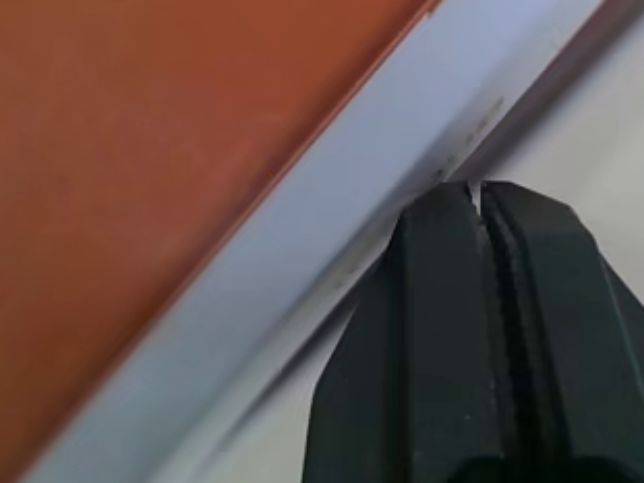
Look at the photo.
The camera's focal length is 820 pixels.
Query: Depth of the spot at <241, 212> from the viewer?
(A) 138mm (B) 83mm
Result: B
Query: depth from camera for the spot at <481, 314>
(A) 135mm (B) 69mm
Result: B
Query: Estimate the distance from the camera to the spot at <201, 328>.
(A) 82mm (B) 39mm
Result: A
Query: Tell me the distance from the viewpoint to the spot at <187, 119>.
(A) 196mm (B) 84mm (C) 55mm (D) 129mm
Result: B
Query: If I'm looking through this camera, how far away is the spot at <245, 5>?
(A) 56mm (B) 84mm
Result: B
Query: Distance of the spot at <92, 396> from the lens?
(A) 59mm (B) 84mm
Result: B
